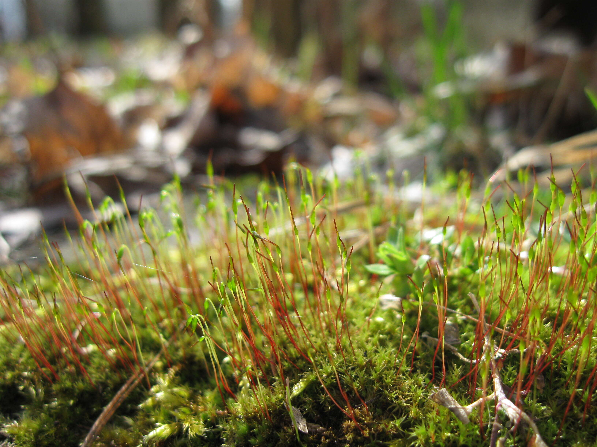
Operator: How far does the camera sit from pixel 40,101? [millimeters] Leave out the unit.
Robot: 315
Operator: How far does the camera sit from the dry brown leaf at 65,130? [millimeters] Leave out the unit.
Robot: 319
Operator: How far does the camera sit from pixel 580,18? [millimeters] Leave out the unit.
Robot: 438
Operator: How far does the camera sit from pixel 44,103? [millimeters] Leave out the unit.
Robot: 316
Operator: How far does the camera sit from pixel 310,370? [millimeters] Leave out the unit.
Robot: 167
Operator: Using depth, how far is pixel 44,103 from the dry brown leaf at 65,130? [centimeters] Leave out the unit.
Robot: 1.9
